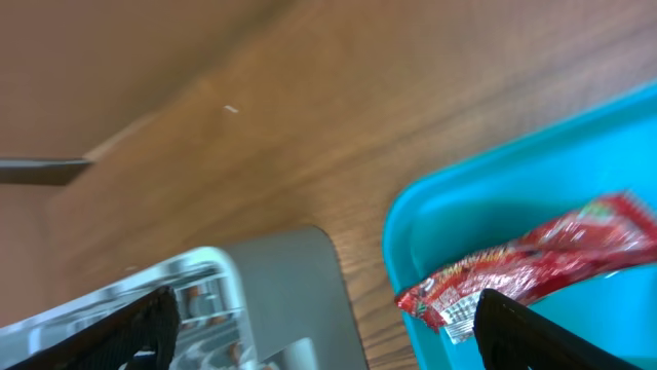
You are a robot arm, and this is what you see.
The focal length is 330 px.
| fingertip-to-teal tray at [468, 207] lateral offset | 0.094 m to the right |
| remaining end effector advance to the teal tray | 0.123 m |
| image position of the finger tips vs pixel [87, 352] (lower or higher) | higher |
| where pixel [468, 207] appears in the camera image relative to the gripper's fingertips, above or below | above |
